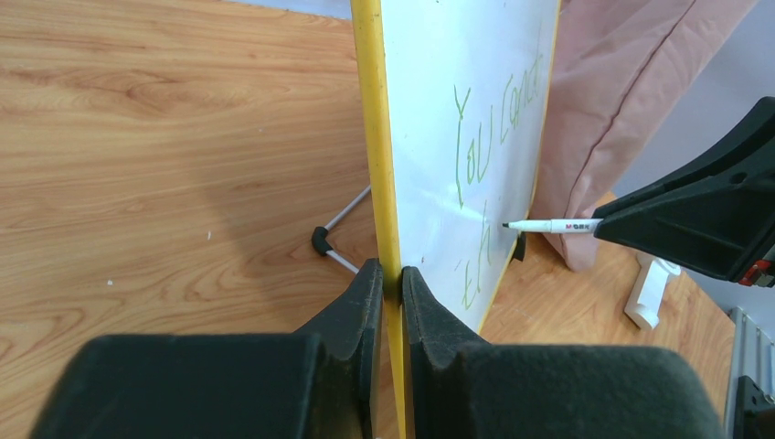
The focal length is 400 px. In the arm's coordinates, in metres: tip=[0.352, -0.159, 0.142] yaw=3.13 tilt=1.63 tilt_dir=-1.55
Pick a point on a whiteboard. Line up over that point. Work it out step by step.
Whiteboard: at (469, 49)
Spot straight below the gripper: (392, 272)
Offset right in the image: about 0.002 m
Offset up in the image: about 0.073 m
Image right, in the arm's axes = (cos(yaw), sin(yaw)) = (cos(3.13), sin(3.13)) = (-1.000, 0.012)
Image up, in the arm's axes = (-sin(yaw), cos(yaw)) = (-0.012, -1.000)
Move = offset right * image right + offset up * image up = 0.002 * (-1.000, 0.012) + 0.073 * (-0.012, -1.000) = (-0.003, -0.073) m
Goal = tip + move = (0.352, -0.159) + (-0.003, -0.073) = (0.349, -0.232) m
Distance to move = sqrt((-0.003)^2 + (-0.073)^2) = 0.073 m
Lined up to begin with (within 0.02 m)? 0.073 >= 0.02, so no
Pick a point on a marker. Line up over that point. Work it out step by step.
Marker: at (545, 226)
Spot straight below the gripper: (392, 272)
Offset right in the image: about 0.133 m
Offset up in the image: about 0.106 m
Image right, in the arm's axes = (cos(yaw), sin(yaw)) = (cos(3.13), sin(3.13)) = (-1.000, 0.012)
Image up, in the arm's axes = (-sin(yaw), cos(yaw)) = (-0.012, -1.000)
Move = offset right * image right + offset up * image up = 0.133 * (-1.000, 0.012) + 0.106 * (-0.012, -1.000) = (-0.134, -0.104) m
Goal = tip + move = (0.352, -0.159) + (-0.134, -0.104) = (0.218, -0.263) m
Distance to move = sqrt((-0.134)^2 + (-0.104)^2) = 0.170 m
Lined up to begin with (within 0.02 m)? 0.170 >= 0.02, so no
